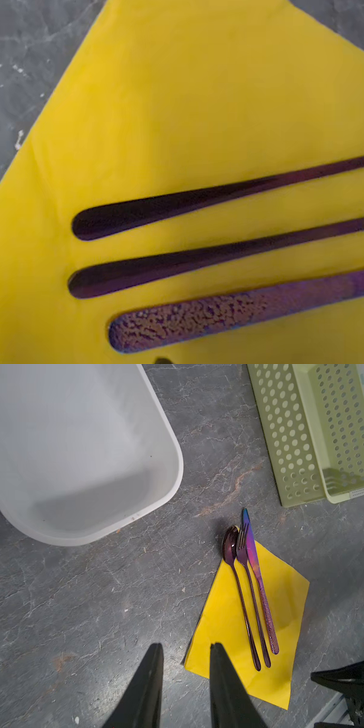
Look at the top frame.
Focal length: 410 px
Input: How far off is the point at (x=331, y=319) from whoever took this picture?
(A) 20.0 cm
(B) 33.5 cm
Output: A
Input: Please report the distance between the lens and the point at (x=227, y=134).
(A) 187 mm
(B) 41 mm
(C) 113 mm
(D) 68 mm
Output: A
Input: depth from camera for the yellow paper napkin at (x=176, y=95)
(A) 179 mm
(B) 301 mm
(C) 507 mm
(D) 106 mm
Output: A
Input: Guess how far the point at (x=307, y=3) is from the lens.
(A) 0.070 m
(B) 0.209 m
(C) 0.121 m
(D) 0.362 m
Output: B
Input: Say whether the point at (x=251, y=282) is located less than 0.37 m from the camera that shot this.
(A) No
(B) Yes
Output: B
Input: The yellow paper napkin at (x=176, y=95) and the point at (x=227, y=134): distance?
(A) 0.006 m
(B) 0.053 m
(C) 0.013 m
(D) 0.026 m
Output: D
